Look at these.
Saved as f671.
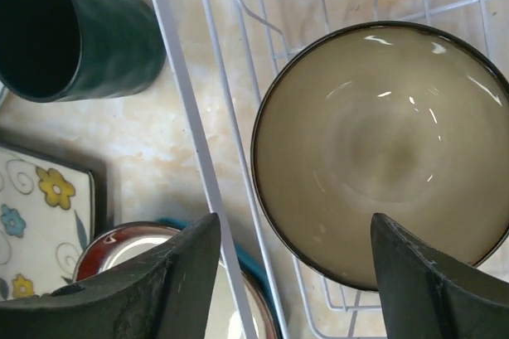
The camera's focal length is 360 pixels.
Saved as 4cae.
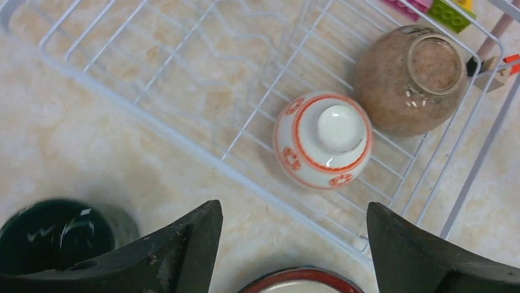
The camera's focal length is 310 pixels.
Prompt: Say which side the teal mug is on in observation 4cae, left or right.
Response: Left.

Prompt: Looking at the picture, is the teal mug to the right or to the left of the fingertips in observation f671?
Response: Left.

